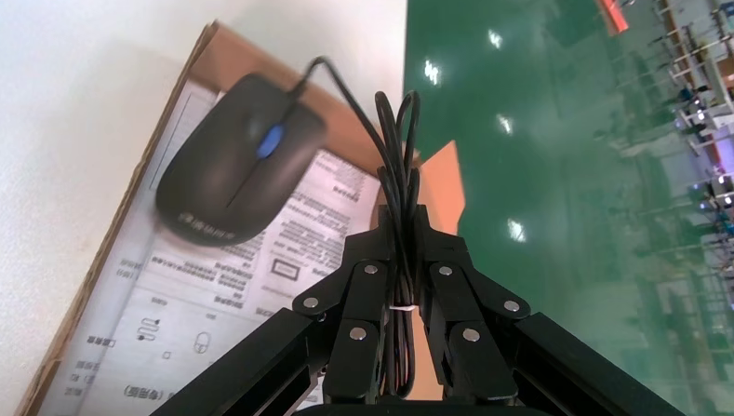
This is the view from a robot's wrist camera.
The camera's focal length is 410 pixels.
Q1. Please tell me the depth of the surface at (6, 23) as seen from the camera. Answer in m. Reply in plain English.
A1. The depth of the surface at (6, 23) is 0.213 m.

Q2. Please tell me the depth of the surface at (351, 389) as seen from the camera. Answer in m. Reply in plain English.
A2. The depth of the surface at (351, 389) is 0.074 m.

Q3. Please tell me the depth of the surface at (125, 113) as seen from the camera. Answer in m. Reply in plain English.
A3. The depth of the surface at (125, 113) is 0.233 m.

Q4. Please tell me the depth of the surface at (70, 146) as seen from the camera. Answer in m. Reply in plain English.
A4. The depth of the surface at (70, 146) is 0.213 m.

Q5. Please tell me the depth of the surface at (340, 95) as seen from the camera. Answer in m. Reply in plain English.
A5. The depth of the surface at (340, 95) is 0.341 m.

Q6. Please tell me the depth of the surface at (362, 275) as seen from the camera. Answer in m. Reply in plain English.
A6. The depth of the surface at (362, 275) is 0.110 m.

